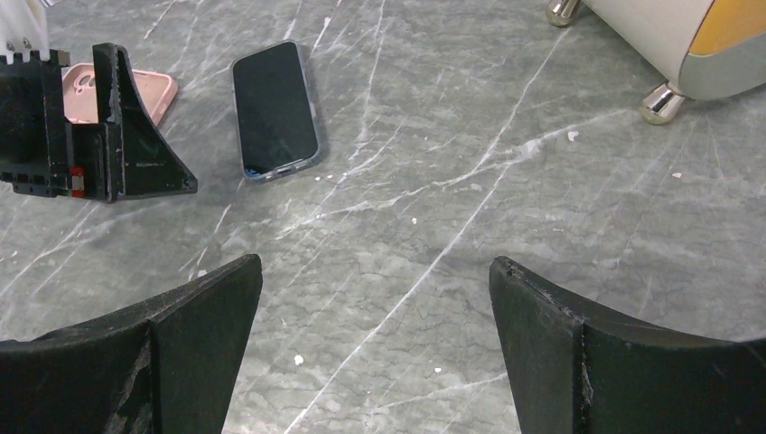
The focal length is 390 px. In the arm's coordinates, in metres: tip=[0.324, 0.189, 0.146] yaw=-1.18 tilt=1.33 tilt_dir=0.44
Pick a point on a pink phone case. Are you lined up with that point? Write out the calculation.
Pink phone case: at (158, 88)
Where the gripper would land if lowered vertically: (423, 327)
Error right in the image ≈ -0.271 m
Error up in the image ≈ 0.255 m
Image right, in the arm's axes = (cos(yaw), sin(yaw)) = (cos(-1.18), sin(-1.18)) = (0.381, -0.925)
Image up, in the arm's axes = (-sin(yaw), cos(yaw)) = (0.925, 0.381)
Move = error right · image right + error up · image up = -0.271 · (0.381, -0.925) + 0.255 · (0.925, 0.381) = (0.133, 0.348) m
Target = tip + move = (0.324, 0.189) + (0.133, 0.348) = (0.457, 0.537) m
Length of the move = √(0.133² + 0.348²) = 0.373 m
Lined up (within 0.02 m)? 0.373 ≥ 0.02, so no
